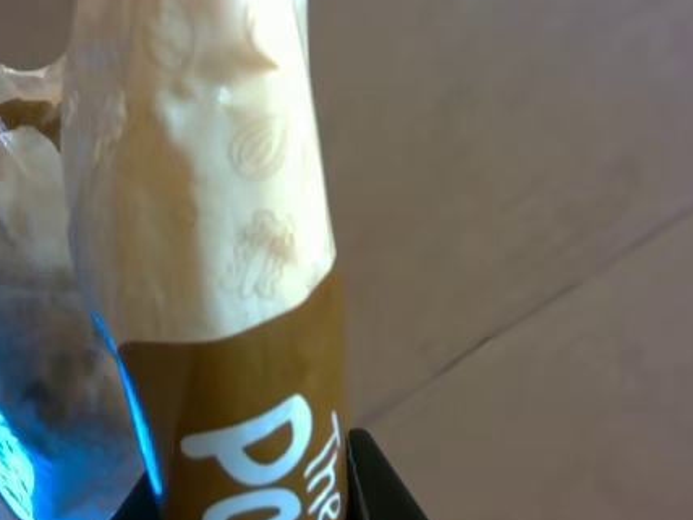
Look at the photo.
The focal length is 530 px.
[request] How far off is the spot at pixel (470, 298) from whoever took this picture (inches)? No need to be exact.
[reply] 7 in
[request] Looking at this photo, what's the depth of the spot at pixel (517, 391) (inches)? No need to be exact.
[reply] 8 in
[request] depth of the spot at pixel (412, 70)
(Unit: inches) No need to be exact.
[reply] 6 in
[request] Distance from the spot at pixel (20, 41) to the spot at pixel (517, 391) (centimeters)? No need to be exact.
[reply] 21 cm
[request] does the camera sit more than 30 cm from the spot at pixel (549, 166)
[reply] No
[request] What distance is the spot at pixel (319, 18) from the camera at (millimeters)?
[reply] 146 mm
